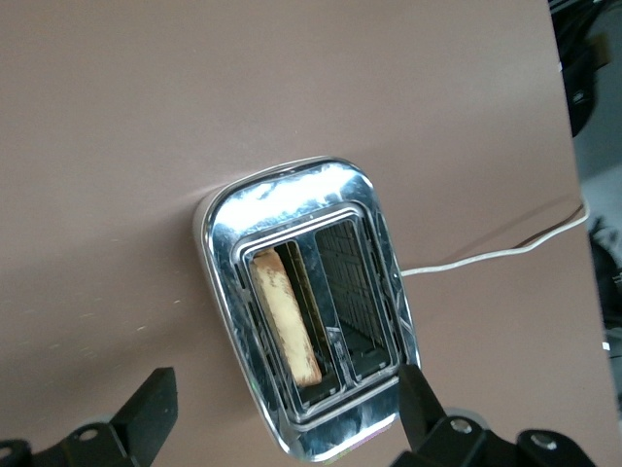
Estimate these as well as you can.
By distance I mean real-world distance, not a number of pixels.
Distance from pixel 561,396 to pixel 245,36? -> about 78.7 centimetres
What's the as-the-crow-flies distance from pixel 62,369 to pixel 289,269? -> about 29.1 centimetres
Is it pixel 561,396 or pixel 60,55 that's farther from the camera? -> pixel 561,396
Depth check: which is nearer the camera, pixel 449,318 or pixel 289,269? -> pixel 289,269
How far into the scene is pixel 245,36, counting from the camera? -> about 45.1 centimetres
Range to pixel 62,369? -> about 40.5 centimetres
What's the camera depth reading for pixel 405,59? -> about 52.8 centimetres
